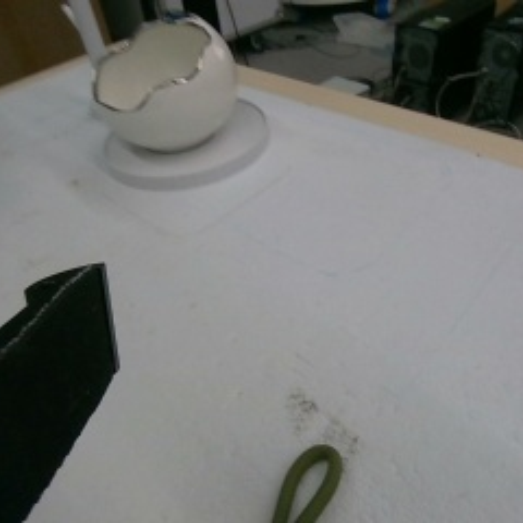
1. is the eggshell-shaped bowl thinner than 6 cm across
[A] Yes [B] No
B
